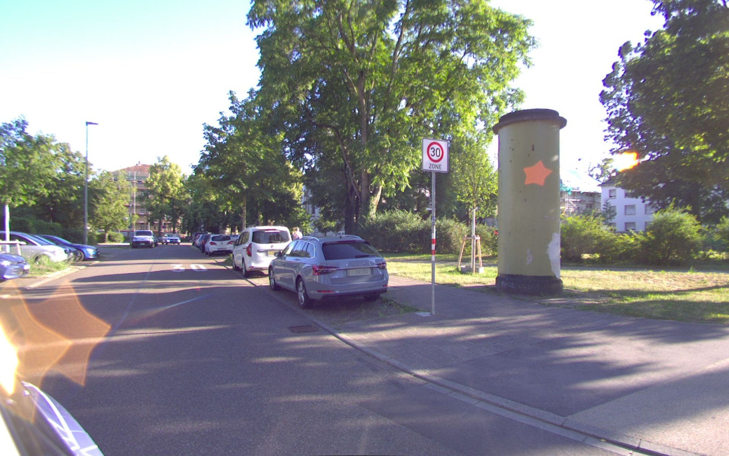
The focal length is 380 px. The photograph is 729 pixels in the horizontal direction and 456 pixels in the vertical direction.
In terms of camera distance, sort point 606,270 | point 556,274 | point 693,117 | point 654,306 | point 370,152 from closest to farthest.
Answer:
point 654,306, point 556,274, point 693,117, point 606,270, point 370,152

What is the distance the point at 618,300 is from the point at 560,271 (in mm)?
1282

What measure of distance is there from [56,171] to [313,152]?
33.6 meters

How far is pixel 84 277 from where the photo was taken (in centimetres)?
1325

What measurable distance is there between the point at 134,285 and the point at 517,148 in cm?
1104

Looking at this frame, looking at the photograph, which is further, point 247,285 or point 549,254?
point 247,285

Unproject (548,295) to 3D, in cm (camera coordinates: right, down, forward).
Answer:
(411, 145, 822)

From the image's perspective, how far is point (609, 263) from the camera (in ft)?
53.1

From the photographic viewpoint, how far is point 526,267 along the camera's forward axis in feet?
28.4

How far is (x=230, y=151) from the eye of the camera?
1957 centimetres

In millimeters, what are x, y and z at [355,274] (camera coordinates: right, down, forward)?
(-72, 893, 7352)

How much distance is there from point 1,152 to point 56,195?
113ft

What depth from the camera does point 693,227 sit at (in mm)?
15709

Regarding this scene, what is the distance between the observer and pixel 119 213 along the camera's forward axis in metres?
55.1

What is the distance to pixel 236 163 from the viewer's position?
20292 millimetres

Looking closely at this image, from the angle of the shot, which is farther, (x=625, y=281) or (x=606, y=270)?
(x=606, y=270)

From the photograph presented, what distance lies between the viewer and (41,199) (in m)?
42.4

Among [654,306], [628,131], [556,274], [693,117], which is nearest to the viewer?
[654,306]

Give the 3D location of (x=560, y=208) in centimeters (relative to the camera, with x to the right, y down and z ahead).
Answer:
(469, -42, 883)

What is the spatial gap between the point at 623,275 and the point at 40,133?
5561 cm

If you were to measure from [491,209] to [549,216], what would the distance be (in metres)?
42.4

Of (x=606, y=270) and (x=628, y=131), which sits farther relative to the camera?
(x=628, y=131)

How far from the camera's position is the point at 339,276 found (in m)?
7.26
